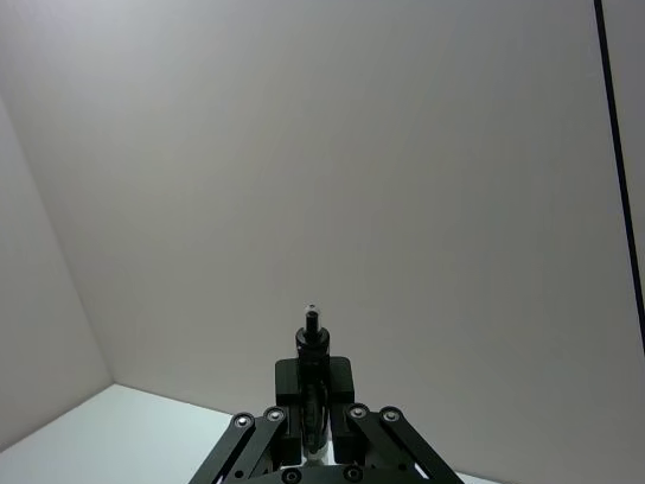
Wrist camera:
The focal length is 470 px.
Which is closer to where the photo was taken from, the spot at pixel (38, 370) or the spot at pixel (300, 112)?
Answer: the spot at pixel (300, 112)
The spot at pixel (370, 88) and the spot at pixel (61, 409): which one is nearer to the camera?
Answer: the spot at pixel (370, 88)
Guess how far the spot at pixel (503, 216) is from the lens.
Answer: about 0.409 m
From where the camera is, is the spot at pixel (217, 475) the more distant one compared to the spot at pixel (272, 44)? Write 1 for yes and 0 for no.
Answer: 0
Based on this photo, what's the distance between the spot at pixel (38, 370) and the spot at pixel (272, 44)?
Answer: about 0.736 m
